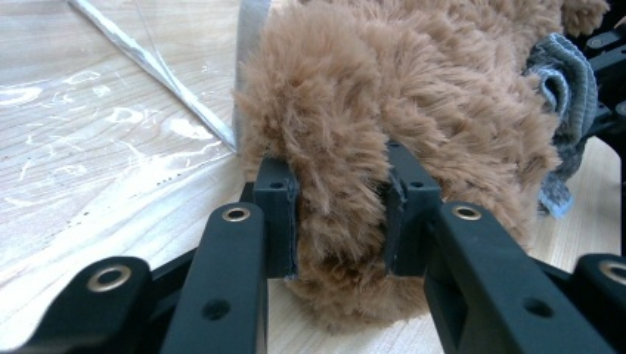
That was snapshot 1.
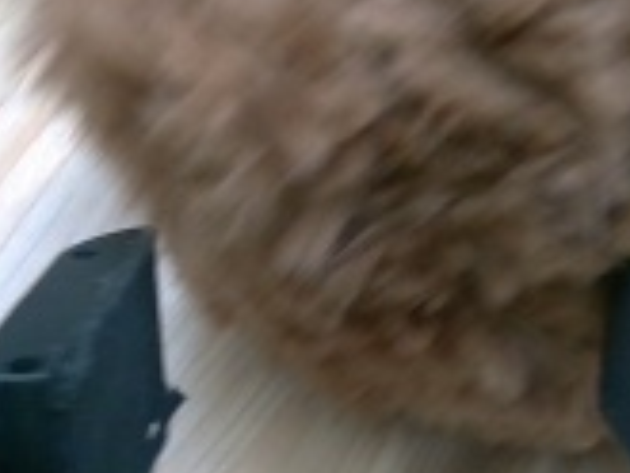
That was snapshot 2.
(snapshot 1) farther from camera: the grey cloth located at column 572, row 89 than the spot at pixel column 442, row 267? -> Yep
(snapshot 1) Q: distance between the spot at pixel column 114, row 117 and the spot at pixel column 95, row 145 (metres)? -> About 0.023 meters apart.
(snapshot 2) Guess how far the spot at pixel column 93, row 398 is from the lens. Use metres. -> Roughly 0.081 meters from the viewpoint.
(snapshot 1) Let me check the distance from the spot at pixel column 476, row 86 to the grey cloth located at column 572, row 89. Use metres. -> Estimated: 0.125 meters.
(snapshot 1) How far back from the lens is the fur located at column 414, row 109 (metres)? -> It's roughly 0.104 meters from the lens.
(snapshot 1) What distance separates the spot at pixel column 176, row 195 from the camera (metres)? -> 0.163 meters from the camera.
